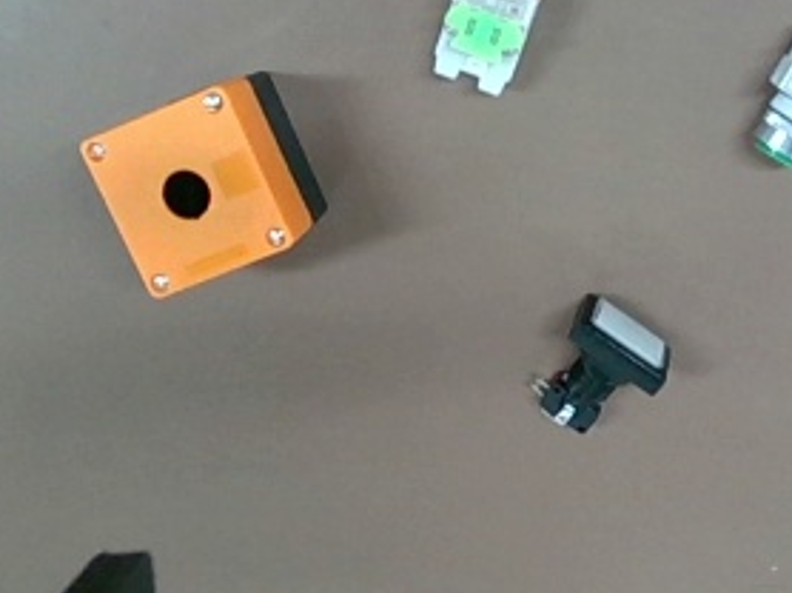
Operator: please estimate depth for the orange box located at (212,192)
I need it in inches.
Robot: I'd estimate 18.7 inches.
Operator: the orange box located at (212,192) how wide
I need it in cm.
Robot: The orange box located at (212,192): about 9.0 centimeters.
